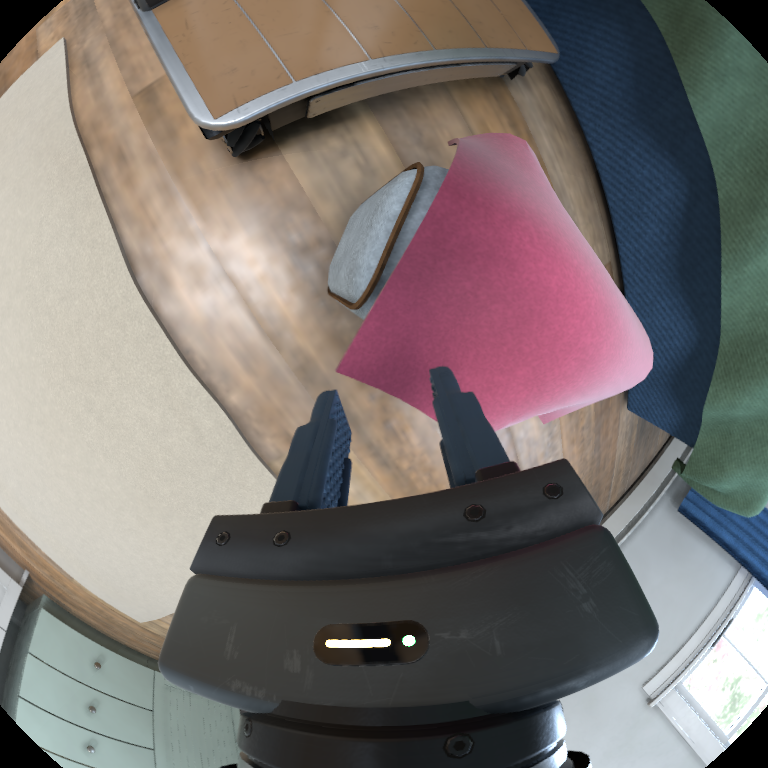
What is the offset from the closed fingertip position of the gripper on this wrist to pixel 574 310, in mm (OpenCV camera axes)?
(114, -54, 2)

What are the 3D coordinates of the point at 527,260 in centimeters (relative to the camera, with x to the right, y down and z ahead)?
(7.9, -6.8, 14.4)

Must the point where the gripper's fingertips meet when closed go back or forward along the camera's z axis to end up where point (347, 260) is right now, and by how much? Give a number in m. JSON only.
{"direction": "forward", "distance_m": 0.106}

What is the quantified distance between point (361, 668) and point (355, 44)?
440 millimetres

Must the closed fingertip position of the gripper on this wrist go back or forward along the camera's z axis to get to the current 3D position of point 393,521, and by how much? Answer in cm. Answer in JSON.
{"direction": "back", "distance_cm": 9.4}

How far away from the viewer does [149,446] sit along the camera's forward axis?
0.40 m

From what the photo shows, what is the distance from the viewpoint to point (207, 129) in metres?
0.20

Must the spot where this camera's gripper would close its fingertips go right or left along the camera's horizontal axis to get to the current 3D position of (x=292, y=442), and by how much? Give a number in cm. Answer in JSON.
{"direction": "left", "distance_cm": 3.8}

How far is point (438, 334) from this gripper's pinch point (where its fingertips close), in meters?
0.07

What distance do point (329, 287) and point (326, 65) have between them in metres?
0.28

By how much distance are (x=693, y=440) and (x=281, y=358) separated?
3.475 ft

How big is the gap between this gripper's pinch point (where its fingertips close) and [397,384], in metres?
0.07

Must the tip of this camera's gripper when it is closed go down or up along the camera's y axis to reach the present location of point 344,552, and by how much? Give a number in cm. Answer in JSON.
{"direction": "down", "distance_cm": 2.5}

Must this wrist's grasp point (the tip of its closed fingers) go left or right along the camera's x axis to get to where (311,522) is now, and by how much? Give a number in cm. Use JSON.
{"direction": "left", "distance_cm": 1.9}

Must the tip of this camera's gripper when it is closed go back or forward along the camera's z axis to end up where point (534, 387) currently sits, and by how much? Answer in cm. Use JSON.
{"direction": "forward", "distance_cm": 4.5}

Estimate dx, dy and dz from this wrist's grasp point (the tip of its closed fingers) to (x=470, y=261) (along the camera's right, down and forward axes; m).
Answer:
(0.046, -0.078, 0.002)

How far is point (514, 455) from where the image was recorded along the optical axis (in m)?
0.68

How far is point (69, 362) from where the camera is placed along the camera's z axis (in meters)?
0.30

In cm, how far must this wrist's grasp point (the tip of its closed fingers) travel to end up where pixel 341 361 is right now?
6.5

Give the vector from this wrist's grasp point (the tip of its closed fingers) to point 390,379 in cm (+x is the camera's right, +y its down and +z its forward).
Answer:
(0.3, -1.3, 6.6)
